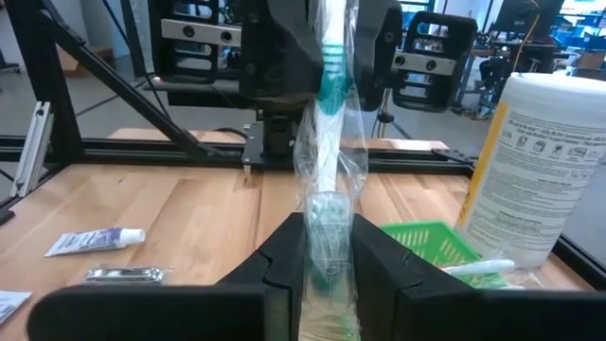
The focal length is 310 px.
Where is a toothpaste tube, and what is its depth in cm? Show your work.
Pixel: (115, 238)
Edge pixels: (52, 246), (144, 234)
Apparent size = √((144 − 52)² + (246 − 234)²) = 93 px
True size ≈ 10.2 cm
Distance from the camera = focal length × true size ÷ apparent size = 310 × 10.2 ÷ 93 = 34.0 cm
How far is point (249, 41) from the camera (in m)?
0.157
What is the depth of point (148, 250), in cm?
35.2
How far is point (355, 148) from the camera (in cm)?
11.9
